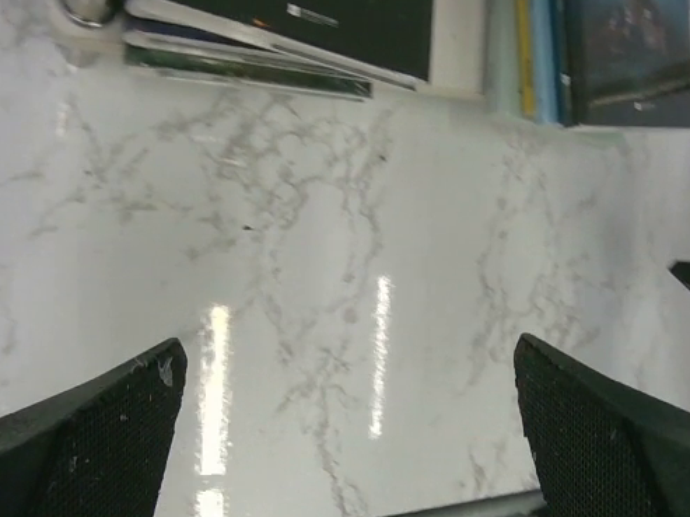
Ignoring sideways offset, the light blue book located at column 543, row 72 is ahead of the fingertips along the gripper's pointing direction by 28.1 centimetres.
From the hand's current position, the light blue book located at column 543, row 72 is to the right.
